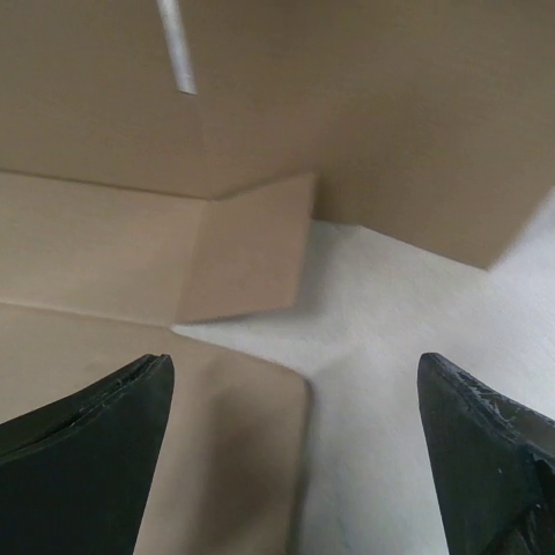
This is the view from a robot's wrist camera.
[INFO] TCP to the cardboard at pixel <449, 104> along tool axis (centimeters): 6
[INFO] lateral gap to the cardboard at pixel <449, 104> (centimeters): right: 5
